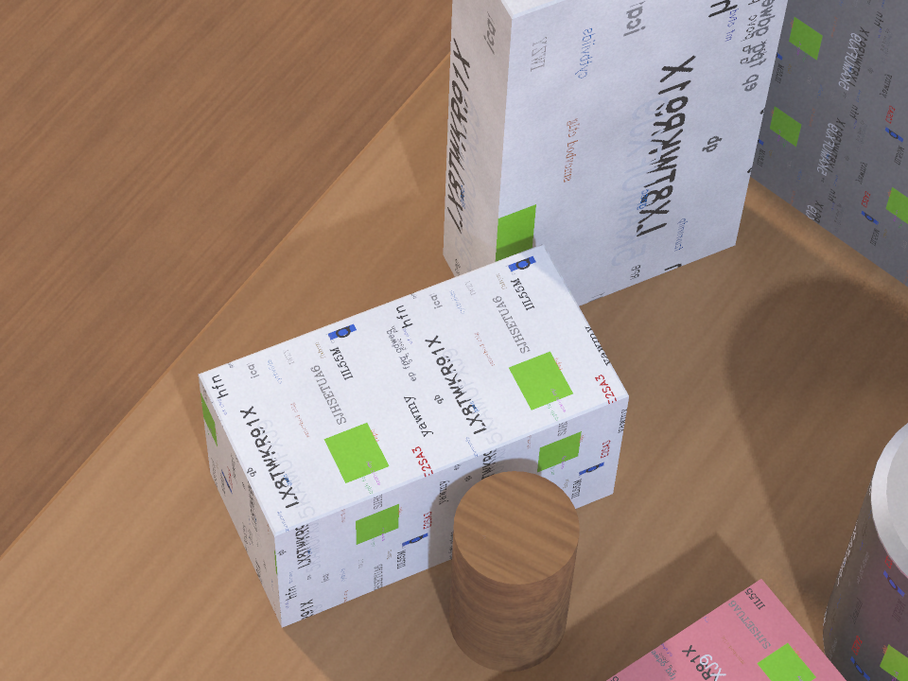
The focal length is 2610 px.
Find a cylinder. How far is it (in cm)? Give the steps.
Pixel: (512, 570)
Opposite edges: (451, 566), (572, 576)
Span in pixels = sqrt((572 - 451)**2 + (576 - 566)**2) = 121 px
Actual span ~ 3.9 cm
Depth = focal length * actual span / span in pixels = 2610 * 3.9 / 121 = 84.1 cm
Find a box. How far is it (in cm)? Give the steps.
Pixel: (407, 427)
Opposite edges: (226, 506), (604, 353)
Span in pixels = sqrt((604 - 226)**2 + (506 - 353)**2) = 408 px
Actual span ~ 14.1 cm
Depth = focal length * actual span / span in pixels = 2610 * 14.1 / 408 = 90.2 cm
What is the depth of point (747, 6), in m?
0.834
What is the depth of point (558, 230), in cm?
90.0
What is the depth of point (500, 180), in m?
0.856
